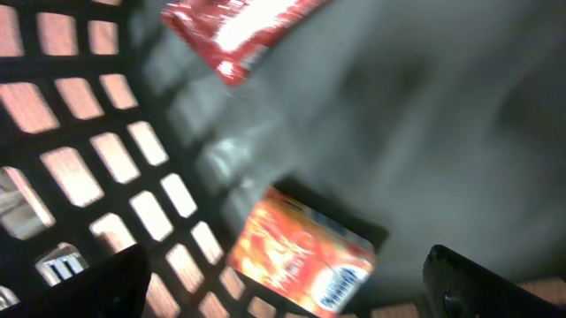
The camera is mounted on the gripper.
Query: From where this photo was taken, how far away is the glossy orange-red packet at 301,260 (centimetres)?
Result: 15.9
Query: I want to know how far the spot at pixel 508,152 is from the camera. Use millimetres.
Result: 141
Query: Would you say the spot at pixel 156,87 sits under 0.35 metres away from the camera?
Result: Yes.
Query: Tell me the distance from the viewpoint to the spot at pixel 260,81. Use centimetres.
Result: 16.2
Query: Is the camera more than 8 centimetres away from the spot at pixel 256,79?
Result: Yes.
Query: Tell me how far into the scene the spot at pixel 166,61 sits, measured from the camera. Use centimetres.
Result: 16.7
